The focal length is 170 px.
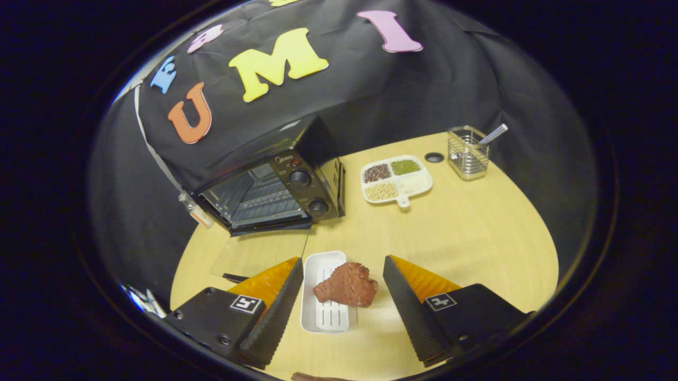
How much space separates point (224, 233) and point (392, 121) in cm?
75.4

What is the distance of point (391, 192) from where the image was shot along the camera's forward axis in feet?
1.174

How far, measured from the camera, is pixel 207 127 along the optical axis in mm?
509

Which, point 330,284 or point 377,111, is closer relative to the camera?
point 330,284

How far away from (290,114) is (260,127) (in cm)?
13.4

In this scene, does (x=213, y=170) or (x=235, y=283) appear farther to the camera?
(x=213, y=170)

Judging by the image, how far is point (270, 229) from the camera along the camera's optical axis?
368 millimetres

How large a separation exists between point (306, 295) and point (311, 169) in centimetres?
22.0

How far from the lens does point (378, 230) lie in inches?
12.23

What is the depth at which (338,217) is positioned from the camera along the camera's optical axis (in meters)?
0.370

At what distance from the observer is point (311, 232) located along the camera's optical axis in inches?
14.11

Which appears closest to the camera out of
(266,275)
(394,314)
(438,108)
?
(266,275)

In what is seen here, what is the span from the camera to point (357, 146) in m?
0.632

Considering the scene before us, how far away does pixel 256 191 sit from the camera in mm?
481

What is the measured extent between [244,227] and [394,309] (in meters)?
0.410

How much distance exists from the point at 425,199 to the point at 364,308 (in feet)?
0.872

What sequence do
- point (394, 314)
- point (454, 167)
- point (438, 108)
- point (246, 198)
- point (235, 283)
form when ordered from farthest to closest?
point (438, 108) → point (246, 198) → point (454, 167) → point (235, 283) → point (394, 314)

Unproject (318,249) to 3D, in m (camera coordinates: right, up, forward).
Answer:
(-0.050, -0.128, 0.316)

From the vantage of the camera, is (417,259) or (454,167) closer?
(417,259)

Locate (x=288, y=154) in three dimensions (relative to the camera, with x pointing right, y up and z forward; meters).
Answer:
(-0.081, 0.065, 0.235)

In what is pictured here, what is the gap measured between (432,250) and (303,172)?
25.4 cm

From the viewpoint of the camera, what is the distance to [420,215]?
0.304 metres

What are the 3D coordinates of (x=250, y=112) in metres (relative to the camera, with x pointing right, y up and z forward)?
(-0.362, 0.355, 0.514)
